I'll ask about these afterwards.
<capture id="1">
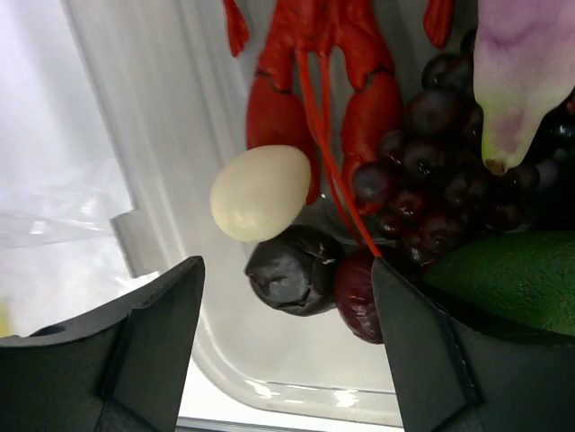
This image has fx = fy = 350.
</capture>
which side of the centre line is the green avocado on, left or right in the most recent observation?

Right

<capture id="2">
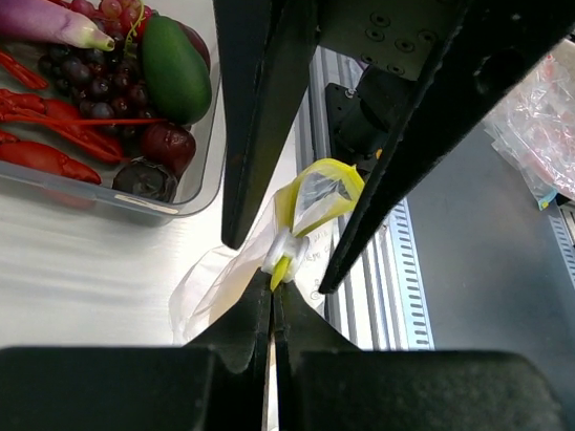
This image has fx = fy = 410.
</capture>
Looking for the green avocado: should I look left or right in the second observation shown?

Left

